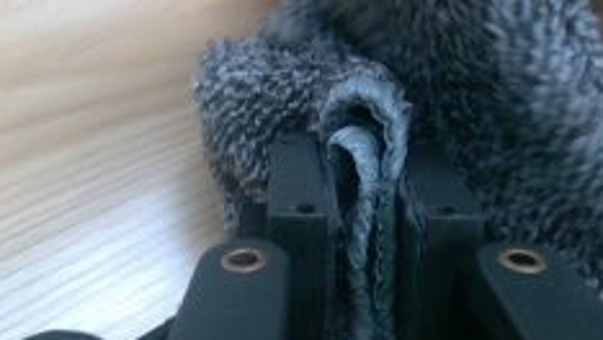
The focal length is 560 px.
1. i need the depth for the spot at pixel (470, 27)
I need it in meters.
Looks like 0.097 m.
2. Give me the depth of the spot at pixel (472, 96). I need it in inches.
The camera is 4.0 in from the spot at pixel (472, 96).
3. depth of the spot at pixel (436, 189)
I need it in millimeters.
88 mm.
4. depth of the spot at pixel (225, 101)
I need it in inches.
It's about 4.5 in away.
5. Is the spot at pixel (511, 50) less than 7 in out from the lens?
yes
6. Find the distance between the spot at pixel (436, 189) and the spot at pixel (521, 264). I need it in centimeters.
Straight line: 1.8 cm.
